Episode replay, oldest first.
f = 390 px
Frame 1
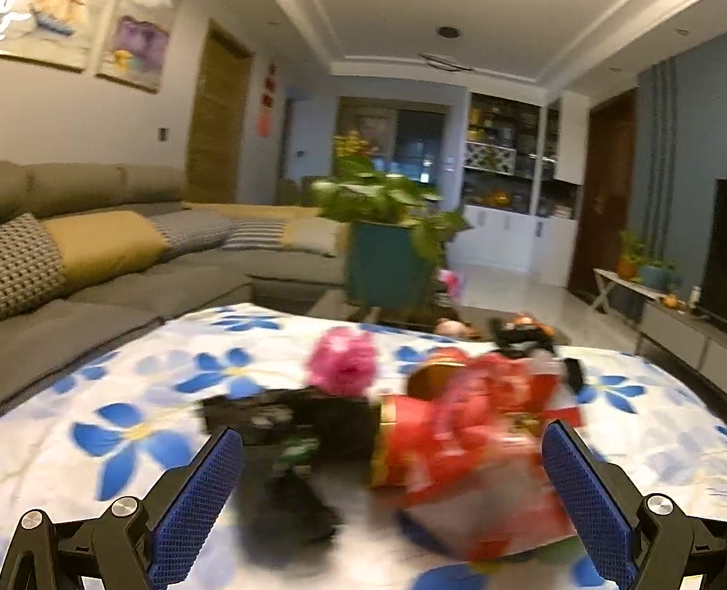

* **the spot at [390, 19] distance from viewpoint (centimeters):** 314
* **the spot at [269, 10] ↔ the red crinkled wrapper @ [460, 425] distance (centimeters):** 376
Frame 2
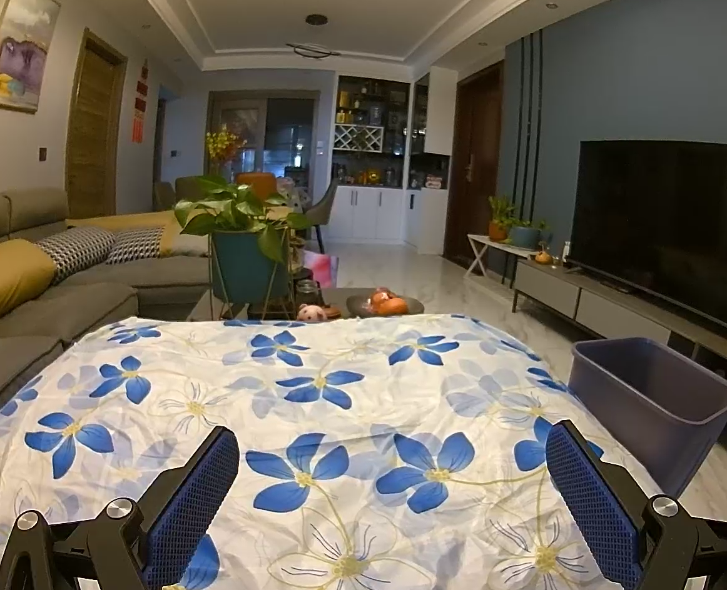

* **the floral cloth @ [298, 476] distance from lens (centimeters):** 29
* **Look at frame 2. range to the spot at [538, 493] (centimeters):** 25
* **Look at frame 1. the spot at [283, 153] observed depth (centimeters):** 500
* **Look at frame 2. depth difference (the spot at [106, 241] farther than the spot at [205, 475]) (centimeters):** 183
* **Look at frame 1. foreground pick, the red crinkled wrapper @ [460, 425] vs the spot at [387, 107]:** red crinkled wrapper @ [460, 425]
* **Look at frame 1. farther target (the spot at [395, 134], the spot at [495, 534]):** spot at [395, 134]
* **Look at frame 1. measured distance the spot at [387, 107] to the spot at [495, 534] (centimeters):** 536
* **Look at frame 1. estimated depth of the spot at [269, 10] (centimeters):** 267
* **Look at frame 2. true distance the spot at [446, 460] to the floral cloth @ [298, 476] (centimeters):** 13
